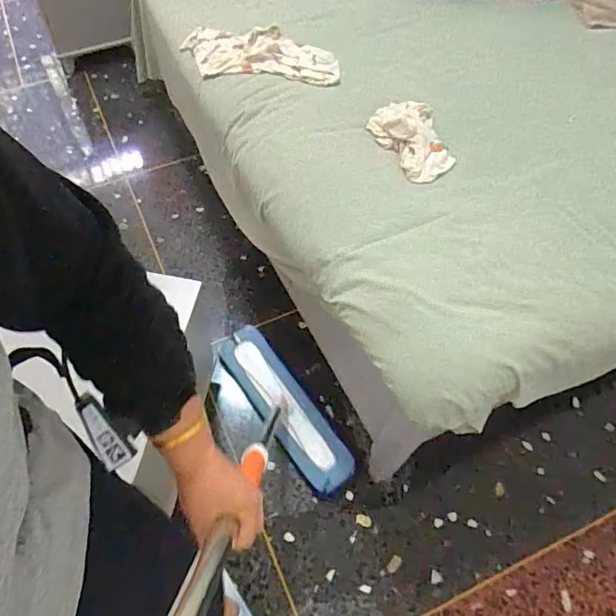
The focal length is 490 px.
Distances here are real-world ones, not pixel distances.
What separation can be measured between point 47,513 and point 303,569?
0.854 meters

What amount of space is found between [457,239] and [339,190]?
0.238 meters

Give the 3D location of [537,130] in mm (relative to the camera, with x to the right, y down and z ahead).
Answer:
(468, -373, 1047)

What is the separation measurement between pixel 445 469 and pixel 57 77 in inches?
79.66

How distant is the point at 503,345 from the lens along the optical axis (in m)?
0.787

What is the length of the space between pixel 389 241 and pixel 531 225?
0.874 ft

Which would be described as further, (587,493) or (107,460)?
(587,493)

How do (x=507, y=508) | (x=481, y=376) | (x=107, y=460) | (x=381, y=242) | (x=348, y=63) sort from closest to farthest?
(x=107, y=460) → (x=481, y=376) → (x=381, y=242) → (x=507, y=508) → (x=348, y=63)

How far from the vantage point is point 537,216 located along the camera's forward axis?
3.111 ft

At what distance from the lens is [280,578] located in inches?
42.36

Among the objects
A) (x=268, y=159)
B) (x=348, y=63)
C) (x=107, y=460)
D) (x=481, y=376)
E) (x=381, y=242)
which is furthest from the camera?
(x=348, y=63)

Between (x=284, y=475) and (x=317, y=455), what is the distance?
9.0 cm

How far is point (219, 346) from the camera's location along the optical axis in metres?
1.306

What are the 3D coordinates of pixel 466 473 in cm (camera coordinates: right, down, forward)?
(35.1, 37.1, 120.0)

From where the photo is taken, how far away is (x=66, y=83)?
1802mm

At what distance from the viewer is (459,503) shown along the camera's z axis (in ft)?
3.835

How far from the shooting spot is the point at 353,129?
3.354 feet

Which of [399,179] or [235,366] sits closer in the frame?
[399,179]

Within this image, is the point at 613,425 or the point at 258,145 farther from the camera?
the point at 613,425

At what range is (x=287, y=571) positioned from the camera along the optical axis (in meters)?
1.082

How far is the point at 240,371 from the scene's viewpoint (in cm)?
127.5

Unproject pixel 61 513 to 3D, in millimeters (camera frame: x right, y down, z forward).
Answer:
(-193, 159, 371)

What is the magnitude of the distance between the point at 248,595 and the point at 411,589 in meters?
0.336
